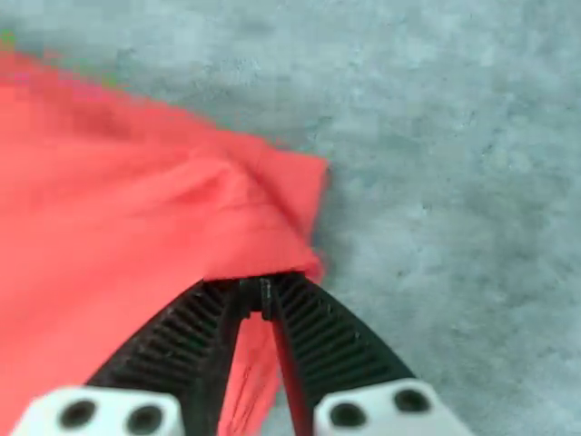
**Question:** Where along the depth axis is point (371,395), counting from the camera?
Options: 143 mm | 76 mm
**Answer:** 76 mm

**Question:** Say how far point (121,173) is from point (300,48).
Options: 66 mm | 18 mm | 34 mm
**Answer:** 66 mm

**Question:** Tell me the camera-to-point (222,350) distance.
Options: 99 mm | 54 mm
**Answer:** 99 mm

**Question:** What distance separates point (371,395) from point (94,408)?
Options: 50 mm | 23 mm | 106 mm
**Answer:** 50 mm

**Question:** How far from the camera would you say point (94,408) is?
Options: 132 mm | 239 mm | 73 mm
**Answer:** 73 mm

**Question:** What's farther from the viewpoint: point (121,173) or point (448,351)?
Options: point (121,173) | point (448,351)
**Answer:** point (448,351)

